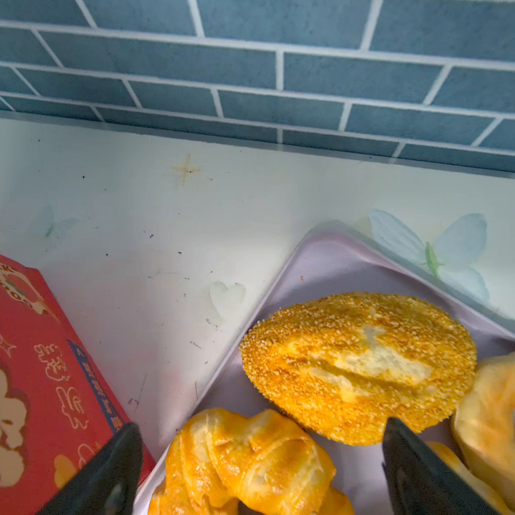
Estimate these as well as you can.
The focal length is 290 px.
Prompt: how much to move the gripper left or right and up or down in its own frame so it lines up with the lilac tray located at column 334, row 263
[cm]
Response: 7.3 cm right; 2.7 cm down.

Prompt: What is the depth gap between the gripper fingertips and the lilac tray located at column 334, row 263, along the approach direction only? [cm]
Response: 17.5 cm.

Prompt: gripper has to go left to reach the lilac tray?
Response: No.

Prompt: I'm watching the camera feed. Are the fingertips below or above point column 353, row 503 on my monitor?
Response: Above.

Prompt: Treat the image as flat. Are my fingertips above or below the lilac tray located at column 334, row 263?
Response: Below.

